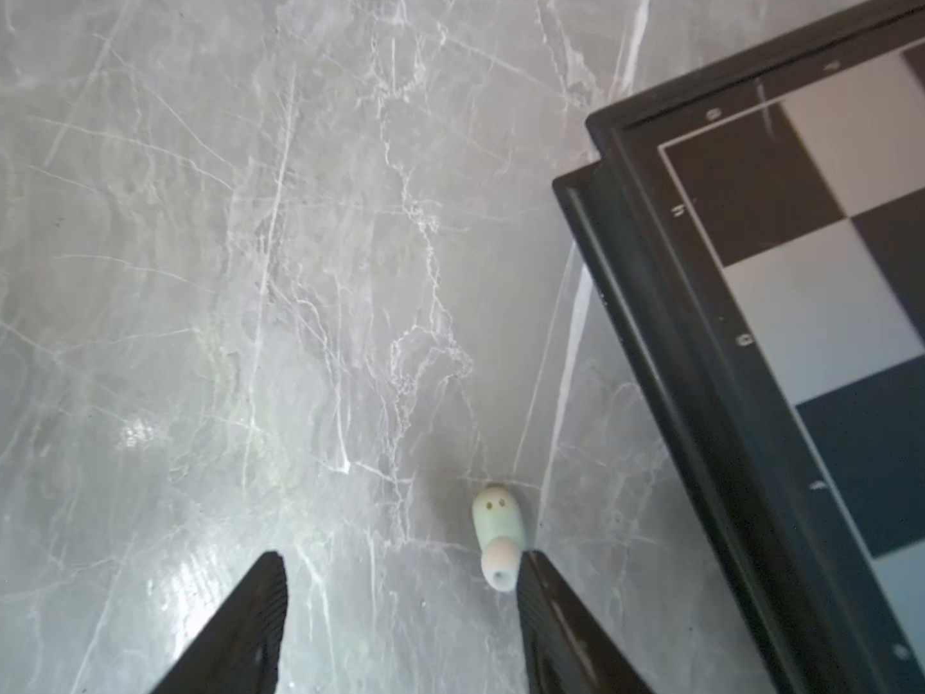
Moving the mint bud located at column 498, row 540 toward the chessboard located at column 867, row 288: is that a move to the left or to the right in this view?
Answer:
right
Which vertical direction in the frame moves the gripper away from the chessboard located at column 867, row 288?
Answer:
down
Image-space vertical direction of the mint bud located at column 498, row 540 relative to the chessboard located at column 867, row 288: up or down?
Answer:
down
